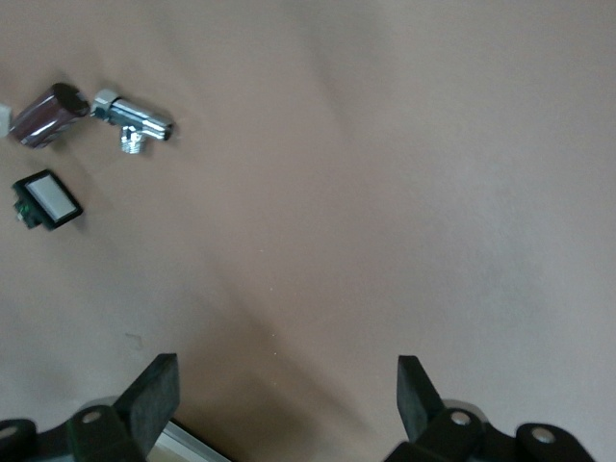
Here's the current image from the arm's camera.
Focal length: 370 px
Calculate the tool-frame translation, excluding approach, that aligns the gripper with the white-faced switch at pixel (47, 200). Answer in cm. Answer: 22.9 centimeters left / 7.8 centimeters up.
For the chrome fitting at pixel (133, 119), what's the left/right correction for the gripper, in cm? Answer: 12.7 centimeters left.
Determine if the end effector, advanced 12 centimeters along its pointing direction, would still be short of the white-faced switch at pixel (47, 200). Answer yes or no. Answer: Yes.
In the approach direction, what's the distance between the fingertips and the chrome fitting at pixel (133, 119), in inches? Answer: Roughly 5.3 inches.
